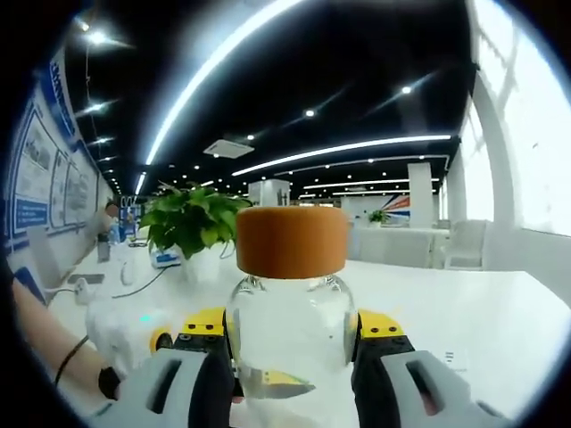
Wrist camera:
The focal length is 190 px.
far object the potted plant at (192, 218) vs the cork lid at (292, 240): potted plant
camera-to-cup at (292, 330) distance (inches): 2.8
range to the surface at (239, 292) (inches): 3.3
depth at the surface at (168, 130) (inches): 113.5
